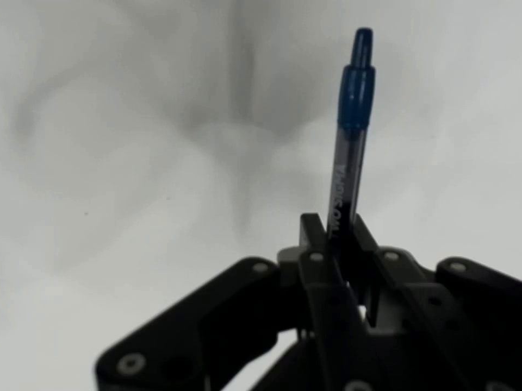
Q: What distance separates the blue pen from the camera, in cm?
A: ~13.4 cm.
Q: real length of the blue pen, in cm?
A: ~7.9 cm.
